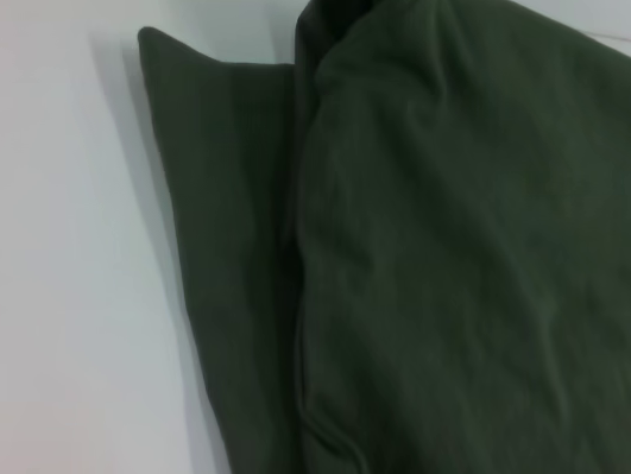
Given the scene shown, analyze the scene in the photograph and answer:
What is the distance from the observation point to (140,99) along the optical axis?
0.833ft

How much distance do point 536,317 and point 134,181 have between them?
151 millimetres

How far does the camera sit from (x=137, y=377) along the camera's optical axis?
203 mm

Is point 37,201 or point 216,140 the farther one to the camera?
point 216,140

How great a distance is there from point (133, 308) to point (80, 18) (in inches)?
4.54

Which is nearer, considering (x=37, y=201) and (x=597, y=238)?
(x=37, y=201)

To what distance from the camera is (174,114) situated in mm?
253

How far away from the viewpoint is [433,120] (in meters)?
0.290

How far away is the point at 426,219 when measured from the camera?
0.270m

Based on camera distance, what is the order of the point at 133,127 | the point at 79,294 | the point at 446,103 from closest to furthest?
the point at 79,294
the point at 133,127
the point at 446,103

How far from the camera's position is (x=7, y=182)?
0.708 feet

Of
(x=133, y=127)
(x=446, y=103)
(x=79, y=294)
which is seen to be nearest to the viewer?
(x=79, y=294)

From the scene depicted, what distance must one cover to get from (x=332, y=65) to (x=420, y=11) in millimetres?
39

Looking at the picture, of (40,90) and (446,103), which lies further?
(446,103)

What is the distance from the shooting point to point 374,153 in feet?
0.895

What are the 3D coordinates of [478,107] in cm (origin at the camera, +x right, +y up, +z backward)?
(6.7, 5.3, -30.2)

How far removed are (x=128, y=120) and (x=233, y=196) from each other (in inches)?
1.75

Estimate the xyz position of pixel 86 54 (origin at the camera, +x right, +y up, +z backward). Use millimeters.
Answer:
(-81, 65, -254)

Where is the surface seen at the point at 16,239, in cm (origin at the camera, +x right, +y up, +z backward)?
(-8.7, -0.1, -20.8)

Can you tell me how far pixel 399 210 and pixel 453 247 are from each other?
2.4cm

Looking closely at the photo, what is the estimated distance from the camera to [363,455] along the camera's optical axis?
213 mm

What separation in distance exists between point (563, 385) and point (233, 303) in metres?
0.123

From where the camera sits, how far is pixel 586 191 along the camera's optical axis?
31.8cm
